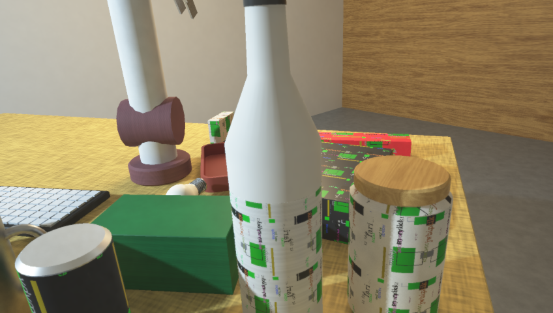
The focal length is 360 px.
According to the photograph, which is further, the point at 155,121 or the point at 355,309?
the point at 155,121

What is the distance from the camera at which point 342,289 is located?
15.23 inches

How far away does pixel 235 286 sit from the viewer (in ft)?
1.30

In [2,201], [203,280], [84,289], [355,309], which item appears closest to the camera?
[84,289]

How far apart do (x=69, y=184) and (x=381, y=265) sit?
2.061 feet

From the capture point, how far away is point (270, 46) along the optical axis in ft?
0.80

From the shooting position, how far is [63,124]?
115.4 centimetres

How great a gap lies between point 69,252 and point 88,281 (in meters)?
0.03

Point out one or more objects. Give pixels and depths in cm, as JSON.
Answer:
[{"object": "box", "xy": [174, 242], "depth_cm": 37.1}, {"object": "mug", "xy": [8, 272], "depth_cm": 34.6}, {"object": "jar", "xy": [398, 235], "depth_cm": 28.6}]

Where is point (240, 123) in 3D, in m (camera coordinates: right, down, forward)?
(-0.026, -0.024, 0.259)

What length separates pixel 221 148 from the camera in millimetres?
798

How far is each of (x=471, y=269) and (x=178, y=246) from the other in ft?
1.07

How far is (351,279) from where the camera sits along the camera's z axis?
0.34 meters

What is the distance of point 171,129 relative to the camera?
63.6 centimetres

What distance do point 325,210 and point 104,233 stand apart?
265 millimetres

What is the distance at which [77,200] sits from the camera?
0.59 meters

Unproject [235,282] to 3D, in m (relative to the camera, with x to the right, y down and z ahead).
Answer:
(-0.046, 0.139, 0.395)

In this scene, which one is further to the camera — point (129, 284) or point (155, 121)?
point (155, 121)
